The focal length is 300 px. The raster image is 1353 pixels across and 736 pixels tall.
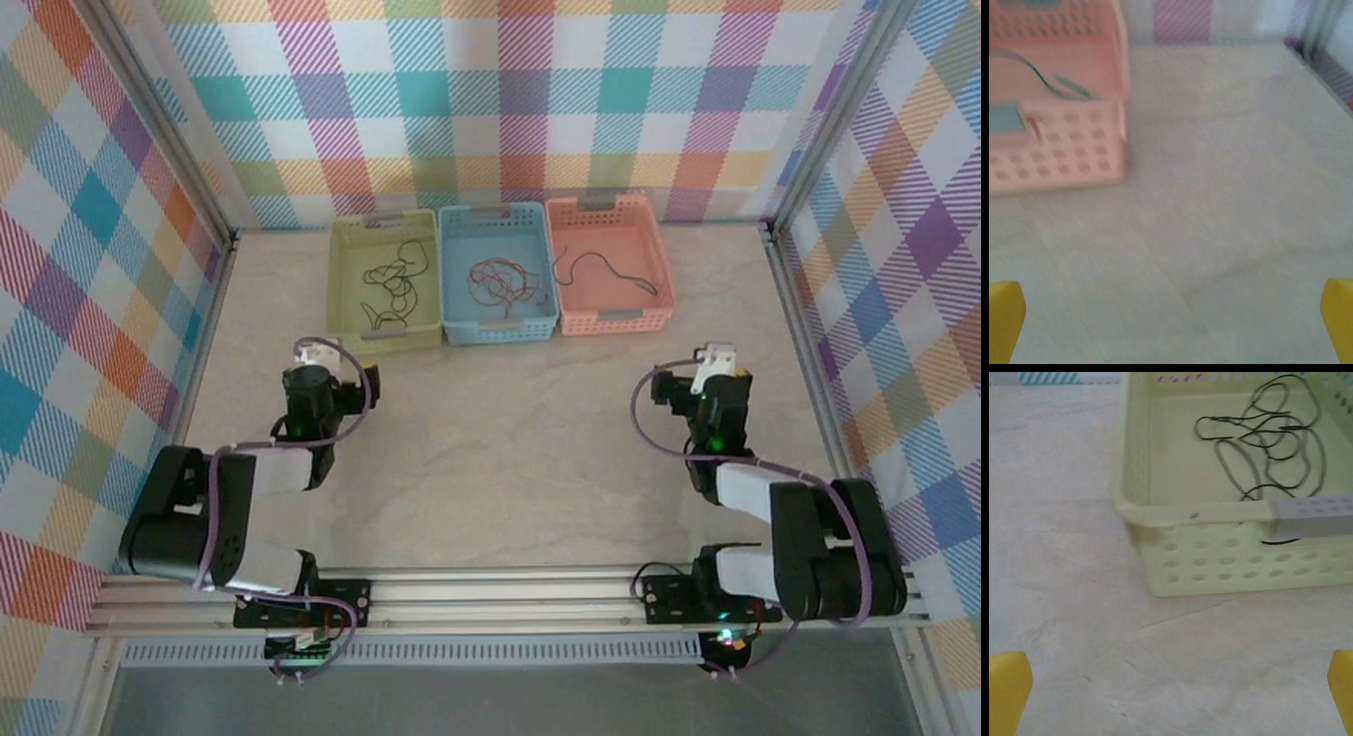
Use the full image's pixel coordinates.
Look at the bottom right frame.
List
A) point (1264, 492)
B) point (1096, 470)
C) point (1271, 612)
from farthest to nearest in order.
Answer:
point (1096, 470) > point (1264, 492) > point (1271, 612)

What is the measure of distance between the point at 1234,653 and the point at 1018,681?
11.1cm

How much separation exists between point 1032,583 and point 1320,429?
296 millimetres

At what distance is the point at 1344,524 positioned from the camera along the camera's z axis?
11.6cm

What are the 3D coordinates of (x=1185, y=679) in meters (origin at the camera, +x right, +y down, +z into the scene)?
(0.007, 0.066, 0.156)

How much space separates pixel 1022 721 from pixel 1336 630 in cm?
17.4

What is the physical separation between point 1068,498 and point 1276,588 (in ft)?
0.581

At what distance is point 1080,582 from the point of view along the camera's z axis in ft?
0.646

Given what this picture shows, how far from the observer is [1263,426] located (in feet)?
0.983

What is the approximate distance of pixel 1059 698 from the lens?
0.502 feet

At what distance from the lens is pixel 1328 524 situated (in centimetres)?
11.5

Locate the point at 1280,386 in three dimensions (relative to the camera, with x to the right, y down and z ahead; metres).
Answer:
(0.127, -0.194, 0.340)

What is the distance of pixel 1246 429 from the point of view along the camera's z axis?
298 mm

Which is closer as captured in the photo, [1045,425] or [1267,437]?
[1267,437]

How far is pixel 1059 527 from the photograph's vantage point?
0.229m

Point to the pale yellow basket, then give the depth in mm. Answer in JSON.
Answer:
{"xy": [1196, 515], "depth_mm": 115}

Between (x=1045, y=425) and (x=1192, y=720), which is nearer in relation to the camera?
(x=1192, y=720)

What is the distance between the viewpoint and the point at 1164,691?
0.153 metres
